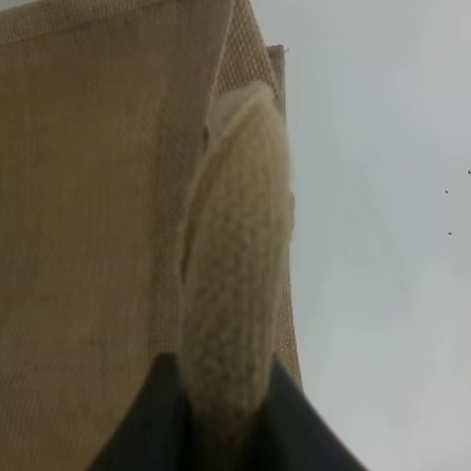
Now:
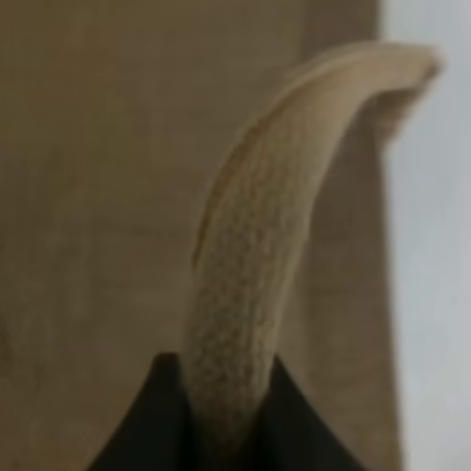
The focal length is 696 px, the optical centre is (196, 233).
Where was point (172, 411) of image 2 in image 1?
on the gripper
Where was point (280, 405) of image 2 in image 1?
on the gripper
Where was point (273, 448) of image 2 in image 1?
on the gripper
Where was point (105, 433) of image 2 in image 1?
[106, 425]
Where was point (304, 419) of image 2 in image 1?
on the gripper
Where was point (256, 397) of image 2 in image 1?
on the gripper
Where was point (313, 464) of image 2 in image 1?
on the gripper
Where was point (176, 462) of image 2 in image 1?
on the gripper
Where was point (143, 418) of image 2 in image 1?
on the gripper
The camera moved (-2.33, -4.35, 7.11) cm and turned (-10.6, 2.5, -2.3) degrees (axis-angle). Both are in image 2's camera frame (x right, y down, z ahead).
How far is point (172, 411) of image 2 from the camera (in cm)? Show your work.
Same point in image 1: it moves with the camera, so can't triangulate
Depth by eye: about 9.8 cm
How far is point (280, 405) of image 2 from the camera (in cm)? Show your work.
Same point in image 1: it moves with the camera, so can't triangulate
Depth by eye: about 10.0 cm
